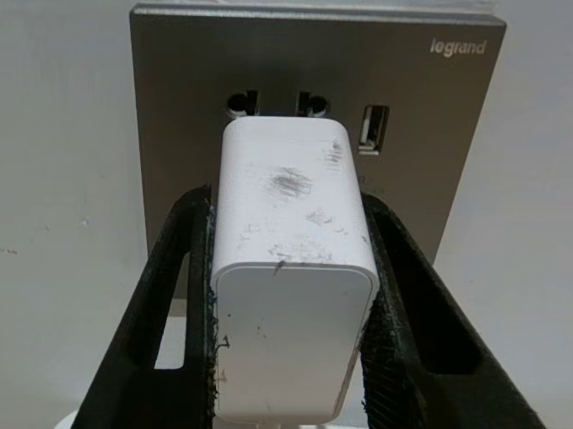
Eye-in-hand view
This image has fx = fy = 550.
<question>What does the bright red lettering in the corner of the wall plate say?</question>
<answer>The lettering isn't red but pale, and it says "legrand".</answer>
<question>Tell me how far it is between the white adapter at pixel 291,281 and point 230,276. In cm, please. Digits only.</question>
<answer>1.1</answer>
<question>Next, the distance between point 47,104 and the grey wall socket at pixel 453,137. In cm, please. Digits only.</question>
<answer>10.4</answer>
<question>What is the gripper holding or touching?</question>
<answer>a white plug adapter</answer>
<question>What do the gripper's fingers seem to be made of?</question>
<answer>They seem to be made of black plastic or rubber.</answer>
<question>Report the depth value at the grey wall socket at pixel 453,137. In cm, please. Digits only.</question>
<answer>14.1</answer>
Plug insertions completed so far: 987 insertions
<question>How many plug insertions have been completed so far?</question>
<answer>So far, 987 insertions have been completed.</answer>
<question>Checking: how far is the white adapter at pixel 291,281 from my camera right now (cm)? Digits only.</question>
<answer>9.5</answer>
